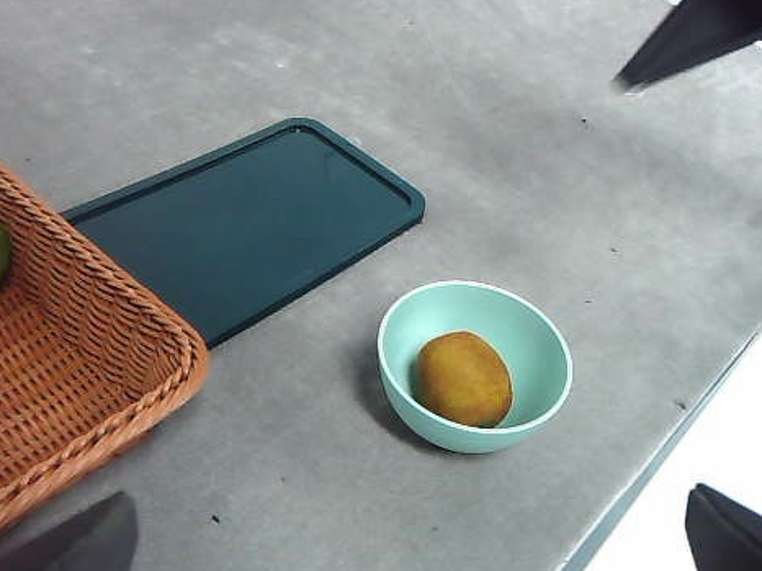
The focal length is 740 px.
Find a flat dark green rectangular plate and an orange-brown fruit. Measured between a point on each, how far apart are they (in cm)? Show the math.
Flat dark green rectangular plate: pixel (247, 224), depth ~ 57.2 cm
Orange-brown fruit: pixel (465, 380), depth ~ 44.7 cm
Offset in the image plane ~ 19.4 cm
Depth offset = 57.2 - 44.7 = 12.5 cm
Total distance = sqrt(offset in the image plane**2 + depth offset**2) = sqrt(19.4**2 + 12.5**2) = 23.1 cm
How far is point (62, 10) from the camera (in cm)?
74.5
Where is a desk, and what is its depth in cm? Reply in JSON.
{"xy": [533, 115], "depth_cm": 75.7}
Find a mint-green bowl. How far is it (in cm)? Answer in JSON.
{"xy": [520, 326], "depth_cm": 49.1}
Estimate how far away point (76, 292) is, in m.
0.448
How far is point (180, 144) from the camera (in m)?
0.631
